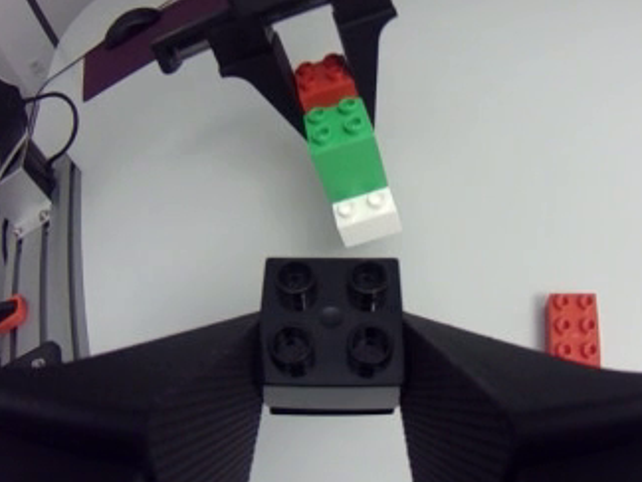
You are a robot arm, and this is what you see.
The 3D distance between pixel x=26, y=8 and the black two-by-two brick located at x=333, y=310 comes to 305.1 cm.
In camera coordinates, the white brick located at x=369, y=217 has a depth of 22.7 cm.
Between pixel x=26, y=8 and the black two-by-two brick located at x=333, y=310, the one that lies farther from the camera is pixel x=26, y=8.
Of the two, pixel x=609, y=112 and pixel x=331, y=171, the one nearest the camera is pixel x=331, y=171.
In the depth comparison of pixel x=621, y=298 and pixel x=407, y=217, the closer one is pixel x=621, y=298.
The segment joining pixel x=331, y=171 and the white brick located at x=369, y=217 has a length of 3.1 cm.
